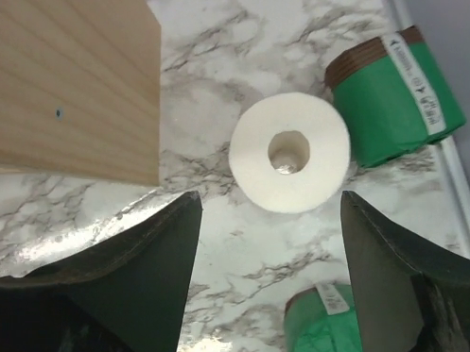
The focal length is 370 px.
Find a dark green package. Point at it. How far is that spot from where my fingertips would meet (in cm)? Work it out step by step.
Where the fingertips would meet: at (269, 200), depth ≈ 14.9 cm
Dark green package: at (396, 104), depth ≈ 34.1 cm
Forward = object depth - fingertip depth = 34.1 - 14.9 = 19.2 cm
Right of the fingertips ≈ 10.9 cm
Down from the fingertips ≈ -6.3 cm
Total distance = sqrt(forward^2 + right^2 + down^2) = sqrt(19.2^2 + 10.9^2 + (-6.3)^2) = 23.0 cm
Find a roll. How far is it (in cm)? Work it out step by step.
Location: (288, 146)
Edges: (229, 152), (349, 152)
Apparent size = 349 - 229 = 120 px
True size ≈ 10.6 cm
Depth = focal length * true size / apparent size = 370 * 10.6 / 120 = 32.7 cm
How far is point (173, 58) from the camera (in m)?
0.455
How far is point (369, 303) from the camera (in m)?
0.101
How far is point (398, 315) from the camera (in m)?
0.074
